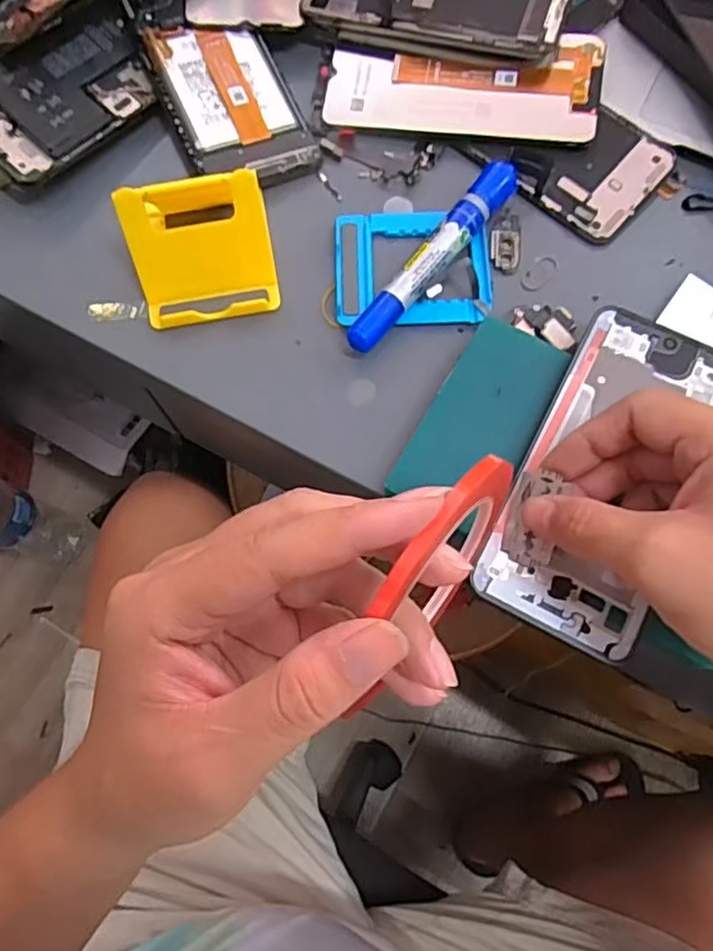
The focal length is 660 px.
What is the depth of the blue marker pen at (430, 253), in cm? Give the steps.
Edge pixels: (513, 165), (349, 346)
Real span across the line of sight ≈ 13.1 cm
Span in pixels = sqrt((513 - 349)^2 + (346 - 165)^2) = 244 px
Depth = focal length * real span / span in pixels = 660 * 13.1 / 244 = 35.4 cm
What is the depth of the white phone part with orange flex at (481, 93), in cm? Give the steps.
Edge pixels: (326, 89), (600, 89)
Real span across the line of sight ≈ 16.0 cm
Span in pixels = 600 - 326 = 274 px
Depth = focal length * real span / span in pixels = 660 * 16.0 / 274 = 38.5 cm
